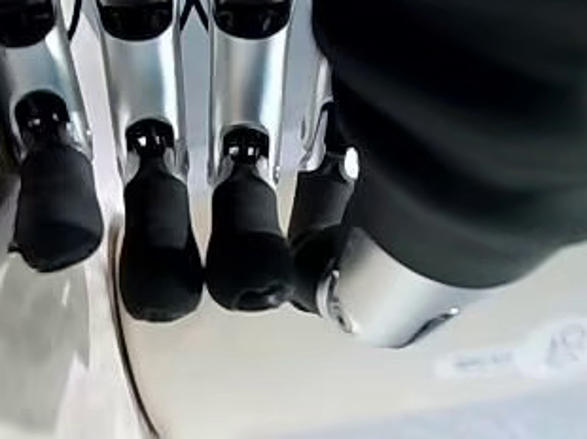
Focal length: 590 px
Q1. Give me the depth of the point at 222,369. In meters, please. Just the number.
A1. 0.196

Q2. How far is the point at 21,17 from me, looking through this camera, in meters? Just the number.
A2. 0.100

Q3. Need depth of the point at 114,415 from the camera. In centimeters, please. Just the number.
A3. 16.6

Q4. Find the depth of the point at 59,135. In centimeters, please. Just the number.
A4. 11.3

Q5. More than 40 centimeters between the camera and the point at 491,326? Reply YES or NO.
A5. NO

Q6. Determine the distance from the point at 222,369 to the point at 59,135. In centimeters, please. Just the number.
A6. 11.0

